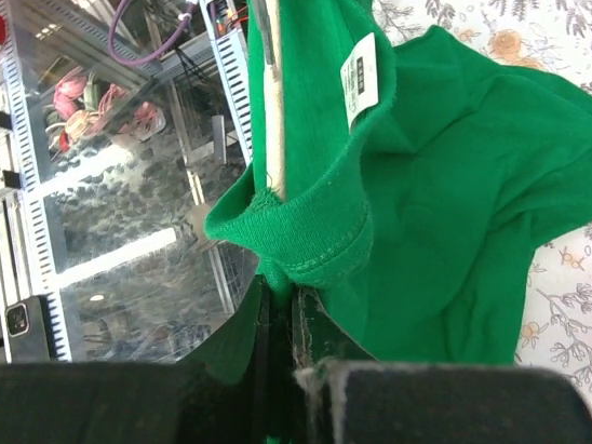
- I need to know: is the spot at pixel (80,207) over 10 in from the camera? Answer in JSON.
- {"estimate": true}
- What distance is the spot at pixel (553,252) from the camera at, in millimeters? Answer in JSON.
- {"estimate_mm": 409}
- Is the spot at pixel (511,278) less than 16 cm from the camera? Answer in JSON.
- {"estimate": false}
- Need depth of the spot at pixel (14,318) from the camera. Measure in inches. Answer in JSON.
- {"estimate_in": 24.2}
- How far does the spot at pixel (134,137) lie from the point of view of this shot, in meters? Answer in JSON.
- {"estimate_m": 0.589}
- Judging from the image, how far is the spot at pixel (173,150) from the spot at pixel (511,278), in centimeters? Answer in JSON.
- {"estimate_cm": 42.9}
